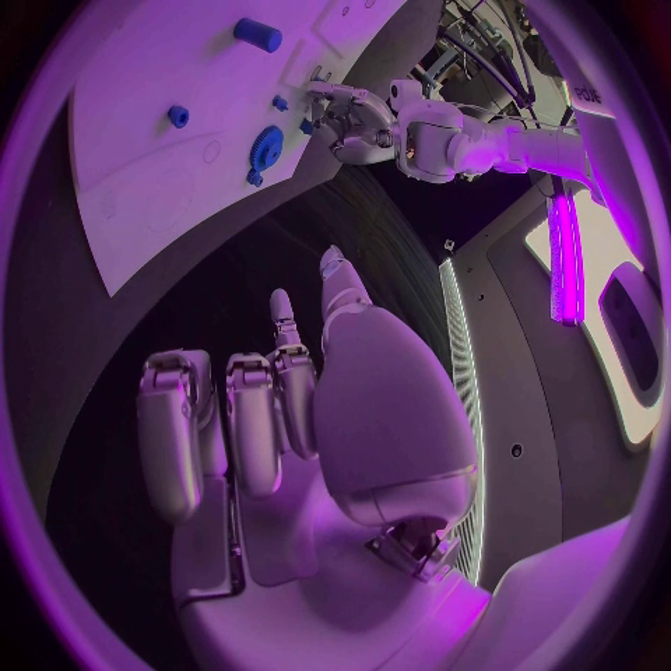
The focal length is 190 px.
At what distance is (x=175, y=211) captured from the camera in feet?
0.499

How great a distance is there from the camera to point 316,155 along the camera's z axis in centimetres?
41.4

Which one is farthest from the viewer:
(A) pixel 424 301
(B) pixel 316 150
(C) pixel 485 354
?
(A) pixel 424 301

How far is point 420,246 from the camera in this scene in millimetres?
2481

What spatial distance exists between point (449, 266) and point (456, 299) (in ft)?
2.515

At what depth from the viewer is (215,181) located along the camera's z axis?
18.2cm

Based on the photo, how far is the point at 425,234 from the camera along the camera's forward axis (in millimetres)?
2626

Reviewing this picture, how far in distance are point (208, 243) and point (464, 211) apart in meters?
3.364

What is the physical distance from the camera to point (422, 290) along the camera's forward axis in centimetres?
183.3

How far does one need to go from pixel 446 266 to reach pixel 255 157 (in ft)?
10.504

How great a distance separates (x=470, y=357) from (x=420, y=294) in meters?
0.699

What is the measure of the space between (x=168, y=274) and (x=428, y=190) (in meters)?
3.197

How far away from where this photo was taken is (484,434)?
1030mm

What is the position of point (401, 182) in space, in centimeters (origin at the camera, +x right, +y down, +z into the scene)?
(109.0, -186.4, 238.2)

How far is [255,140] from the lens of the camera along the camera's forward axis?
0.623 feet

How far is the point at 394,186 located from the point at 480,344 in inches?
85.81

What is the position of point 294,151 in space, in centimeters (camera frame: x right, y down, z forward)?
(-7.0, -28.9, 29.9)

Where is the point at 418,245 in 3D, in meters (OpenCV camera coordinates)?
(1.299, -1.062, 2.469)

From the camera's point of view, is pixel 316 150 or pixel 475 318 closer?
pixel 316 150

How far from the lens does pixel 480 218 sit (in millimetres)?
2202

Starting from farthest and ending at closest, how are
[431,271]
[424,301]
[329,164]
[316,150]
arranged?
[431,271]
[424,301]
[329,164]
[316,150]

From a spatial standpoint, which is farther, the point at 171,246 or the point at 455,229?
the point at 455,229
